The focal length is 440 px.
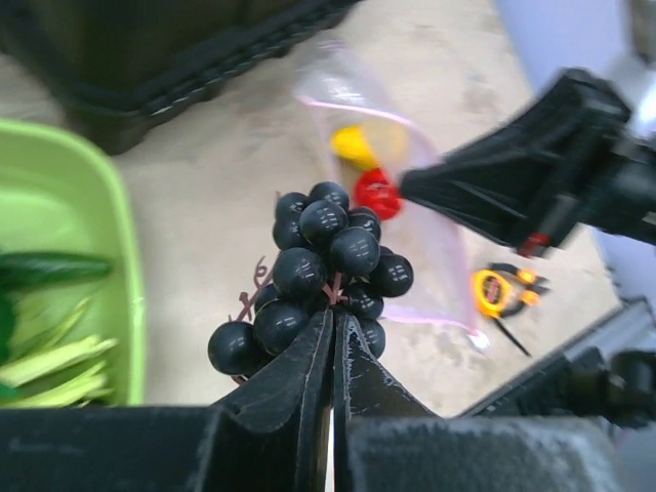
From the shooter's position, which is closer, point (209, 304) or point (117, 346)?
point (117, 346)

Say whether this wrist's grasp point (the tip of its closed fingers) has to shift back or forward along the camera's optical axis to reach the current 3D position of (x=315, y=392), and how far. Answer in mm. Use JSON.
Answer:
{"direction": "back", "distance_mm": 65}

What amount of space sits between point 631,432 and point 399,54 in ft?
2.23

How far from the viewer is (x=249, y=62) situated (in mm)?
406

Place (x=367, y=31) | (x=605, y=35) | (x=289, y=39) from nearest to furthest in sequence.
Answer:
1. (x=289, y=39)
2. (x=367, y=31)
3. (x=605, y=35)

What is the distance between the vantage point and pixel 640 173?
0.23 meters

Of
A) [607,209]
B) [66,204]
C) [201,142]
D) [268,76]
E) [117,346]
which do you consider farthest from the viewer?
[268,76]

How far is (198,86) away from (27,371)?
248mm

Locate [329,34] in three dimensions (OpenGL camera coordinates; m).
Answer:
(0.003, 0.288, -0.602)

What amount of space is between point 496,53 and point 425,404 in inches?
24.24

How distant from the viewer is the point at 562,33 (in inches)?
30.46

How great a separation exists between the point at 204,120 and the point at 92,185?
0.520ft

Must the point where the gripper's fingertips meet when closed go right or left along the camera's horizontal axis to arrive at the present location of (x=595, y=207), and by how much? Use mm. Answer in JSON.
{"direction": "right", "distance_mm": 149}

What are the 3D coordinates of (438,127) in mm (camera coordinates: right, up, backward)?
(165, 176, -648)

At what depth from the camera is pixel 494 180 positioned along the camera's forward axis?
0.26 metres

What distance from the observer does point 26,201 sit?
0.39m

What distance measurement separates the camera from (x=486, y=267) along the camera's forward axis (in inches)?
24.03

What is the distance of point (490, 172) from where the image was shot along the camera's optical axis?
0.842ft

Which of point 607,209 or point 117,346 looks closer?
point 607,209

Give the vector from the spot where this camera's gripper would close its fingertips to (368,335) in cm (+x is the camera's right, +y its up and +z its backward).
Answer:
(1.1, -0.6, -0.7)

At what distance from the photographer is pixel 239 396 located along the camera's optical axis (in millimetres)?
82

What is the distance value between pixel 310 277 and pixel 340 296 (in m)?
0.02

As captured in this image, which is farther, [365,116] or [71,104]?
[71,104]

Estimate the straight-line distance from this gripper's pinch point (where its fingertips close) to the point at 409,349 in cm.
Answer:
39.9

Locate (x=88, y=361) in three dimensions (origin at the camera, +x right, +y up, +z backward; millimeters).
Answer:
(-182, -88, -349)

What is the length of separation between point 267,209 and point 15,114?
239 millimetres

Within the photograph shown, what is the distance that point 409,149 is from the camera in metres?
0.27
